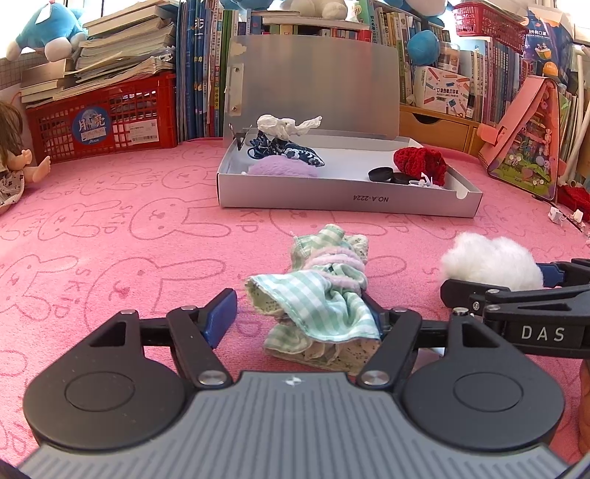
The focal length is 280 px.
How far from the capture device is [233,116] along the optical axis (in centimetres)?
43.9

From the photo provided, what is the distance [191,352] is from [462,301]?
0.507 ft

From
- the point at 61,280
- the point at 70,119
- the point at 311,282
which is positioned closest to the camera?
the point at 311,282

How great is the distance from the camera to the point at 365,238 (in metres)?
0.17

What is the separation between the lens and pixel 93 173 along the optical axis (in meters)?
0.35

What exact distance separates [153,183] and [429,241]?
0.33 m

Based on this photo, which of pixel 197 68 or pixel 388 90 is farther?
pixel 388 90

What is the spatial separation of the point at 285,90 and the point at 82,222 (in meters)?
0.38

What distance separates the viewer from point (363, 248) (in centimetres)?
16.4

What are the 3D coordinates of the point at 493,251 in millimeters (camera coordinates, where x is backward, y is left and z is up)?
(-150, -134, -13)

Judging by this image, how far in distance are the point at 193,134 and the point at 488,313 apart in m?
0.52

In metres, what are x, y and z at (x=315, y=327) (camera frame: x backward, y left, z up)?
(-0.107, -0.008, -0.039)

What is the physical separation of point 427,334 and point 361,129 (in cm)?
43.9

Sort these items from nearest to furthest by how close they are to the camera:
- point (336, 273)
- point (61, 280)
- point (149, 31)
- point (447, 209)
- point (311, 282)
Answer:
point (311, 282) < point (336, 273) < point (61, 280) < point (447, 209) < point (149, 31)

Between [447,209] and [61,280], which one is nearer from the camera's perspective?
[61,280]

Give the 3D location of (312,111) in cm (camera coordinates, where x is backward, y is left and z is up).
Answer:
(-45.5, -3.1, 21.3)

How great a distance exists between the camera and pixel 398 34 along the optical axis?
1.480 feet

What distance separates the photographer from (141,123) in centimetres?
42.5

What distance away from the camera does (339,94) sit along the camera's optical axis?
1.470 feet

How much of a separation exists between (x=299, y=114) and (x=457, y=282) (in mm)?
399

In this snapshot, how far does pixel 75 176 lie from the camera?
1.127 feet

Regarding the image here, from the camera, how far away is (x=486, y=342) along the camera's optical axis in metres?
0.07

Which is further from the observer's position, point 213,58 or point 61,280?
point 213,58
